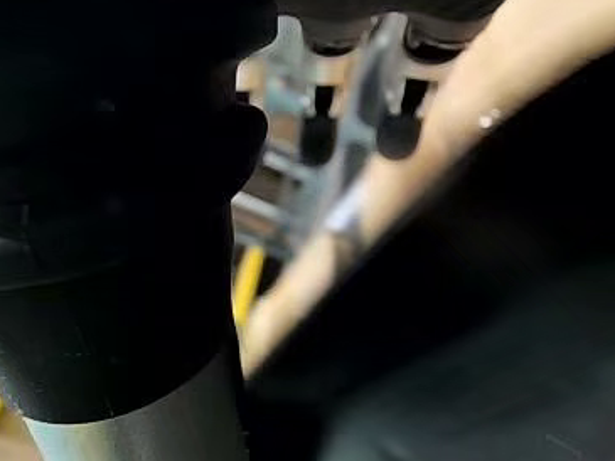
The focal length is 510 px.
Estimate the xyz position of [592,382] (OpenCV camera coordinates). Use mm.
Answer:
(67, 36, 132)

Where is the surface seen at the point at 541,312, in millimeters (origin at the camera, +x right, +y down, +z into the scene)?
(60, 21, 140)

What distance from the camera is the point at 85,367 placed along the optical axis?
0.062 metres

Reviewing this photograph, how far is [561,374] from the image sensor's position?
0.442ft

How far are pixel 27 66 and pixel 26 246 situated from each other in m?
0.018

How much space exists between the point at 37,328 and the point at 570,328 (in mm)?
126

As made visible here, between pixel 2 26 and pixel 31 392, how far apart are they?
0.151ft

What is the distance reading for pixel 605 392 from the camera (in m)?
0.130

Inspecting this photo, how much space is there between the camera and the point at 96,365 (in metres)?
0.062

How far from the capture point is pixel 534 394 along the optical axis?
0.135 metres

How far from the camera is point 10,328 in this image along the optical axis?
0.057 meters

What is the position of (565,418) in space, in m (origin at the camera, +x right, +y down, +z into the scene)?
(0.060, 0.044, 0.131)

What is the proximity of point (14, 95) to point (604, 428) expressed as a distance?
0.453 ft

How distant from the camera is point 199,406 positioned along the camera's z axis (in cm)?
7.1

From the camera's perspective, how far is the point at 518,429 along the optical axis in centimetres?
13.3

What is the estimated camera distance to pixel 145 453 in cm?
7.0
